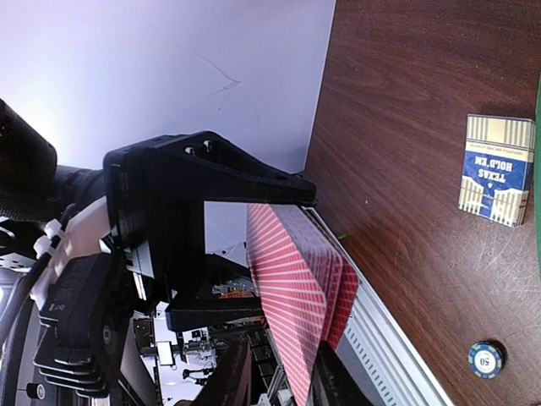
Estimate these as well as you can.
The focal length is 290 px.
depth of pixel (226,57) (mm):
473
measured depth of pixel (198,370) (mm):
3055
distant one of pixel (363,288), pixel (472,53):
pixel (363,288)
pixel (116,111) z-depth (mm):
473
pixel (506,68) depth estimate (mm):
181
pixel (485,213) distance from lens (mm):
208
